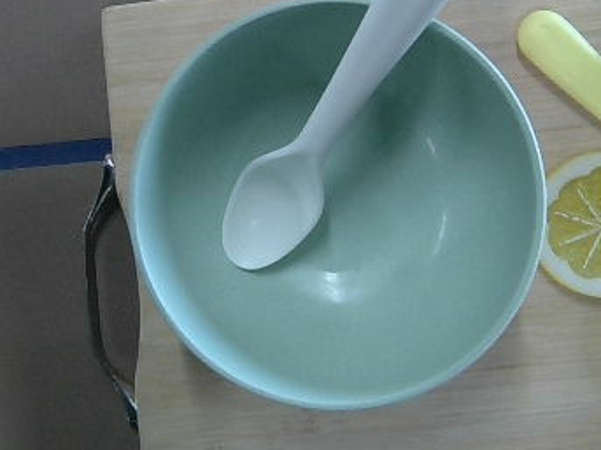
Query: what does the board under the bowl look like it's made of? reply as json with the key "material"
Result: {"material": "wood"}
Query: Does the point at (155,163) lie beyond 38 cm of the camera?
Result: no
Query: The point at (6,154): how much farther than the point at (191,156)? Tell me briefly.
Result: 5.9 cm farther.
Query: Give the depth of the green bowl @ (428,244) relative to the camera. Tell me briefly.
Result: 30.4 cm from the camera.
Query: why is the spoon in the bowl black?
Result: it's not black, it's white
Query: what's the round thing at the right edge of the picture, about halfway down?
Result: a lemon slice
